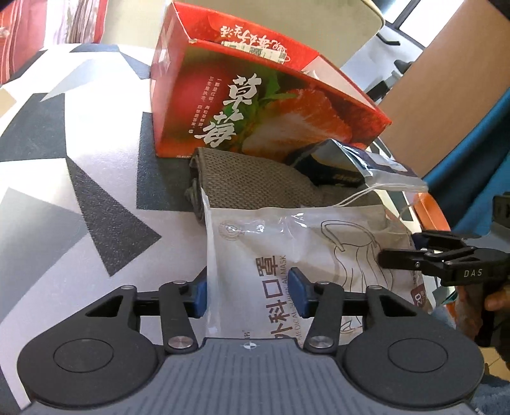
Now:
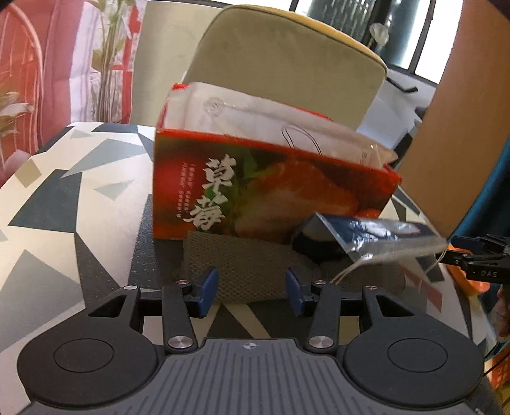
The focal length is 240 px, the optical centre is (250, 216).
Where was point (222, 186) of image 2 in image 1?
[242, 104]
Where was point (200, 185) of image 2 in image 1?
[221, 101]
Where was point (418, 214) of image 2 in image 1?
[389, 156]
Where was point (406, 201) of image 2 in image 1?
[379, 144]
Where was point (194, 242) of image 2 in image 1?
[209, 158]
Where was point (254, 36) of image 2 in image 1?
out of view
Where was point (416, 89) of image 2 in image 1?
[398, 44]
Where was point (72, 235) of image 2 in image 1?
[63, 160]
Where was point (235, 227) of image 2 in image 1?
[242, 145]
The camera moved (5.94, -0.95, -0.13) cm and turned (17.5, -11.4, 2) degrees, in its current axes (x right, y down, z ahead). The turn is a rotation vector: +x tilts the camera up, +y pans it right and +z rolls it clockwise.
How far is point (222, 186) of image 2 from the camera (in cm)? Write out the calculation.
Same point in image 1: (242, 104)
Lens distortion: too large to triangulate
Estimated depth ~ 22.6 cm
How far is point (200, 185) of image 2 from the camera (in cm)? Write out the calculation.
Same point in image 1: (221, 101)
Lens distortion: too large to triangulate
Estimated depth ~ 21.9 cm
